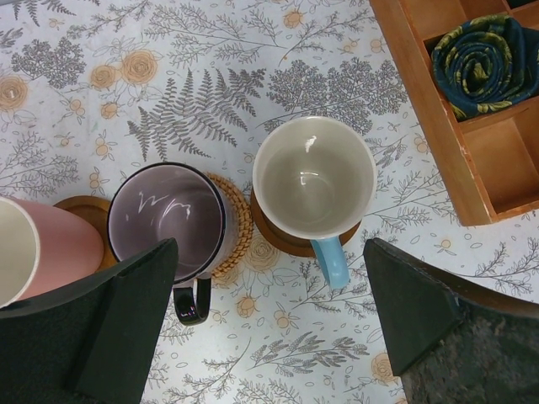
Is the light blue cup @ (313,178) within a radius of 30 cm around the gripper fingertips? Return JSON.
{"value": true}
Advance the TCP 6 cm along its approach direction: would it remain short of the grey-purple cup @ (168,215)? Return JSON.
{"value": true}
